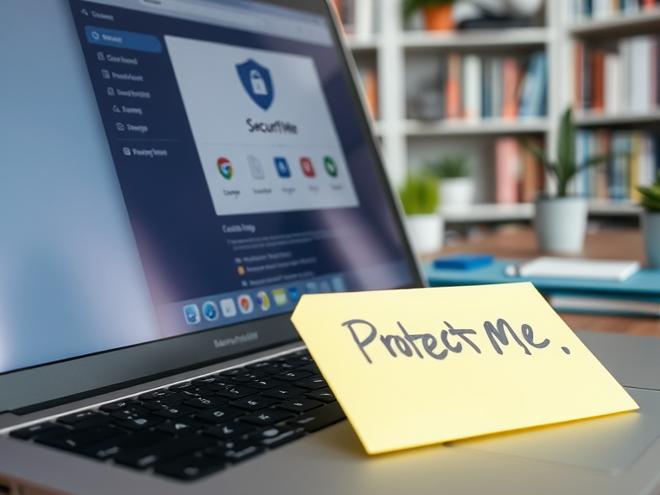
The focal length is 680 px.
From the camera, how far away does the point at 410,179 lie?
150 cm

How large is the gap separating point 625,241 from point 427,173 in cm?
138

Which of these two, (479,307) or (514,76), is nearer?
(479,307)

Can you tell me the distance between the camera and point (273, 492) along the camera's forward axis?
0.88 ft

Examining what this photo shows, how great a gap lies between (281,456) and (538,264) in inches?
24.9

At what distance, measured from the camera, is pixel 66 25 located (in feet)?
1.53

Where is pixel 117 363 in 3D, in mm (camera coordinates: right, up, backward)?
(-129, -70, -422)

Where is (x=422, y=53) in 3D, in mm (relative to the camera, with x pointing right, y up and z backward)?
(397, 835, -2922)

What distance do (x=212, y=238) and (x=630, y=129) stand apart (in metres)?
2.65

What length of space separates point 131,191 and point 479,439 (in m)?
0.28

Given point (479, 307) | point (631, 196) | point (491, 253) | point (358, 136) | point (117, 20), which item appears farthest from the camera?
point (631, 196)

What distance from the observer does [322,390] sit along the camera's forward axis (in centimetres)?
39

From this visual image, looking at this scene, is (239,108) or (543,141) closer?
(239,108)

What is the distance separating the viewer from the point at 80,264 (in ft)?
1.39

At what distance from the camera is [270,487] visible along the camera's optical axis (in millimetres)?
272

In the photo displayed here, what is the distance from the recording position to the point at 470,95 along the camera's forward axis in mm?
2711

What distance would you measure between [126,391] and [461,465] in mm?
207

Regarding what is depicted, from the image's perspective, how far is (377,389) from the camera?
0.33 m

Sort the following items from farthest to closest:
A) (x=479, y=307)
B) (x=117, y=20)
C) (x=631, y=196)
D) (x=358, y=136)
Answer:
(x=631, y=196)
(x=358, y=136)
(x=117, y=20)
(x=479, y=307)

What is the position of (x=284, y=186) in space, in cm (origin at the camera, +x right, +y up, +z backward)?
(-4, 5, -58)

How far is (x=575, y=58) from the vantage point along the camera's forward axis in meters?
2.66

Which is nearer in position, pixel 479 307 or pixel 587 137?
pixel 479 307

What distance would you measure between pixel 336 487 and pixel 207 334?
23cm
